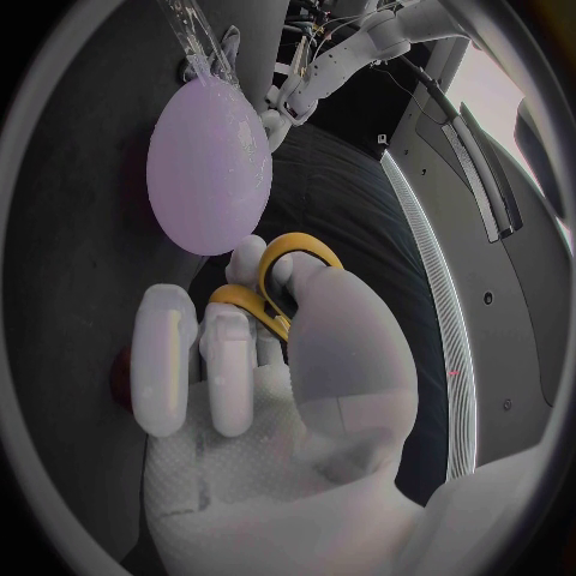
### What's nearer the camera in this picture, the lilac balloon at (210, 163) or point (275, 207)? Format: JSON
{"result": "lilac balloon at (210, 163)"}

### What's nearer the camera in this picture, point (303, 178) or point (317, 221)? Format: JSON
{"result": "point (317, 221)"}

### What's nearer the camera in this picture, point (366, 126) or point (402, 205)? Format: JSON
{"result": "point (402, 205)"}

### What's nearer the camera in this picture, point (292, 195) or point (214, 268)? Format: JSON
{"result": "point (214, 268)"}

